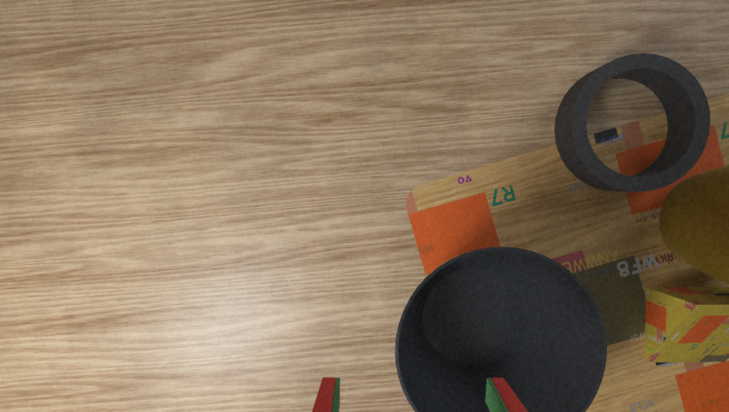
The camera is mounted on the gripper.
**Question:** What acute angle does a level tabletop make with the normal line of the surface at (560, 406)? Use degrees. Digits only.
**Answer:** 18

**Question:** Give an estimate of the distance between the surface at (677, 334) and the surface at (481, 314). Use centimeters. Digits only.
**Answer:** 14

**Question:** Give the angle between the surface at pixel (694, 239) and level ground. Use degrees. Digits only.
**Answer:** 82

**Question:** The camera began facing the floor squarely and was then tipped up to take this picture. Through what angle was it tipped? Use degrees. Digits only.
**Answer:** 2

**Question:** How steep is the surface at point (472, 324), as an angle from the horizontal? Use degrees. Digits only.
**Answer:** 0

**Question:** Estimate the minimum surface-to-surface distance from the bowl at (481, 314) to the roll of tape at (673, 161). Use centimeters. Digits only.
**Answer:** 8

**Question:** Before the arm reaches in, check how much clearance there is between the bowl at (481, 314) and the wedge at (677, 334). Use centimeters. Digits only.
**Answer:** 8

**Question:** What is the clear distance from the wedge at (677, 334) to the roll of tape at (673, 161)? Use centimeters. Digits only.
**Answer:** 8

